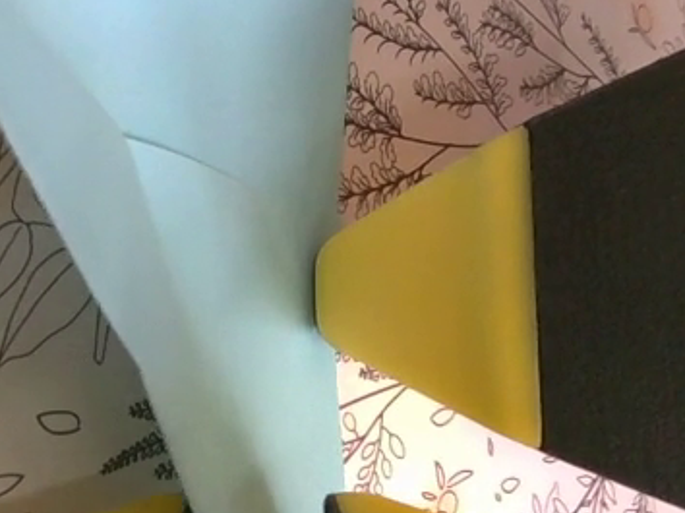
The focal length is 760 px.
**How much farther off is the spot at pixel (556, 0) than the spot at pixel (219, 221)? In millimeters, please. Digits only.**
69

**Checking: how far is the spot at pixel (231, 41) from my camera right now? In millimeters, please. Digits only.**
101

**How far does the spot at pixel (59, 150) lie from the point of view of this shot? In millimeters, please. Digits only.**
83

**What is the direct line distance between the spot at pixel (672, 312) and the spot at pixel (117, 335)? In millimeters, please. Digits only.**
64

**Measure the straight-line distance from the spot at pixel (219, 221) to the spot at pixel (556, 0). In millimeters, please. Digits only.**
106

